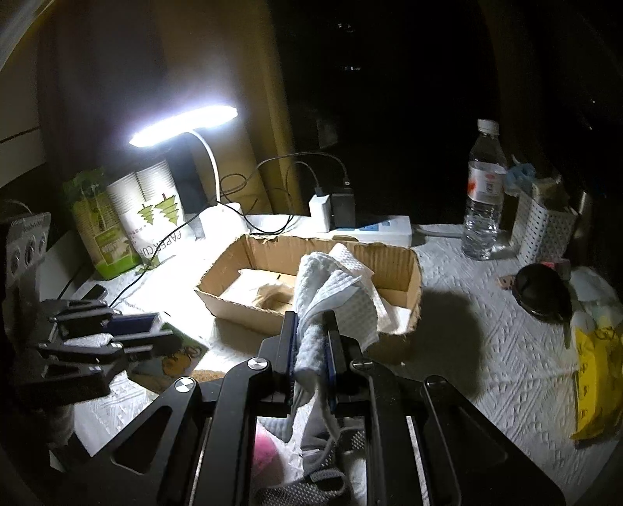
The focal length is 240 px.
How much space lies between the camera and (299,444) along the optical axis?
17.3cm

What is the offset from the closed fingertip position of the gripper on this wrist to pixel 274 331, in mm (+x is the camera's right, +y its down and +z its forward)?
(-41, 55, 141)

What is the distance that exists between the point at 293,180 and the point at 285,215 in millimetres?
153

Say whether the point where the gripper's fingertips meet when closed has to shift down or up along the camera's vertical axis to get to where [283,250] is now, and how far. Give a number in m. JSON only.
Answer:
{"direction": "up", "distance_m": 0.041}

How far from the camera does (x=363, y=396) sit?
67mm

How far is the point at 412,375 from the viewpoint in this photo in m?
0.213

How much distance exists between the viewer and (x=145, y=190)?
1.278 ft

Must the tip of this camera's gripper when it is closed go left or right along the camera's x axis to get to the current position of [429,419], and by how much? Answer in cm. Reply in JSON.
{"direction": "right", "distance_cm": 3.5}

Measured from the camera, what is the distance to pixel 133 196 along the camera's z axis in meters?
0.376

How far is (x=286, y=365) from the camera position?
81 mm

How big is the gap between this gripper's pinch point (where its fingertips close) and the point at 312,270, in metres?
0.028

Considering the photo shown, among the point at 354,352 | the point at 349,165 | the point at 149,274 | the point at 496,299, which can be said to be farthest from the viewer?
the point at 349,165

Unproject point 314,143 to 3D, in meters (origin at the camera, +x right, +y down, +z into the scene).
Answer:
(0.016, -0.294, 0.588)

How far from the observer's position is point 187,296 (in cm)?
36.7

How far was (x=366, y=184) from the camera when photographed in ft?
2.083

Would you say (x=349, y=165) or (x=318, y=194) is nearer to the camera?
(x=318, y=194)

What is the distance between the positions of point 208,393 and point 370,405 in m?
0.052

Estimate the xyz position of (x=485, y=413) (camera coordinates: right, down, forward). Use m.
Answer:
(0.176, 0.159, 0.149)

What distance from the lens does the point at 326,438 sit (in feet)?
0.523

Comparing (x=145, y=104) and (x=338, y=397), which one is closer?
(x=338, y=397)

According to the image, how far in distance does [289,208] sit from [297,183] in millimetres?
79

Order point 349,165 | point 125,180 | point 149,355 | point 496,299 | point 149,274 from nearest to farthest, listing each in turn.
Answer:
point 149,355
point 496,299
point 125,180
point 149,274
point 349,165

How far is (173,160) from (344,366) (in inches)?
21.09

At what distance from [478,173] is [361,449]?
0.364 m

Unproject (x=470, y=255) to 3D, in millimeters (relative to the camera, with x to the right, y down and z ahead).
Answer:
(274, 2, 340)

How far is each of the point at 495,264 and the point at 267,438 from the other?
408 millimetres

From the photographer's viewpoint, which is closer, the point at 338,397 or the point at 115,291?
the point at 338,397
